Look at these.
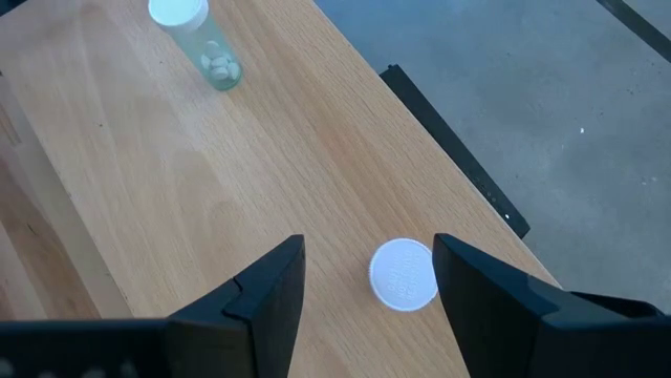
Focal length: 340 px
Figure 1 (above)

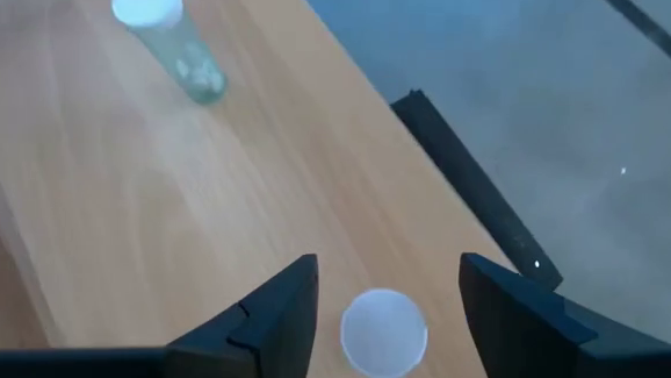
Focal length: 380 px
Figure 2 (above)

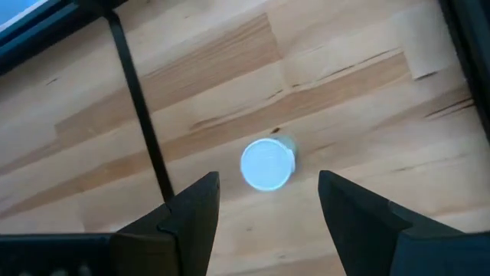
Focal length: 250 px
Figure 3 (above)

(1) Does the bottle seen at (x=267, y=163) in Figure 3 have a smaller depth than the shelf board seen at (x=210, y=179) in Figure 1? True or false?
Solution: true
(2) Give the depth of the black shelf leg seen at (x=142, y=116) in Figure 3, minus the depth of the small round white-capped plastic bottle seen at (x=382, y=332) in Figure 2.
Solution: 4.3 inches
